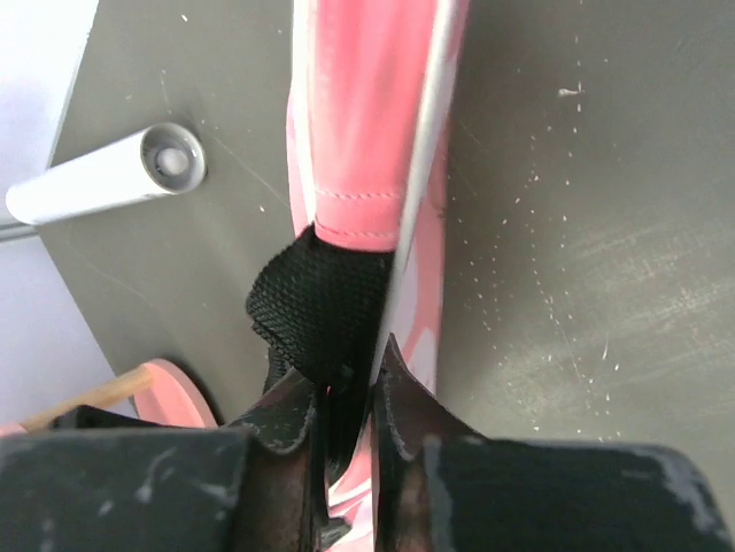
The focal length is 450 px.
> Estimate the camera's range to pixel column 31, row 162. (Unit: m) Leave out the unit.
0.682
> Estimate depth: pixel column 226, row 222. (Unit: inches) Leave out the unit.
17.9
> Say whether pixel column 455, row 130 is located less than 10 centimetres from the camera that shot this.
no
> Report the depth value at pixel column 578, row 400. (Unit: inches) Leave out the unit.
11.5
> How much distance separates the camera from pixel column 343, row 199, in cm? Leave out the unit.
9.7
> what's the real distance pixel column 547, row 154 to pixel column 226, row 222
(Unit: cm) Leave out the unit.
31.4
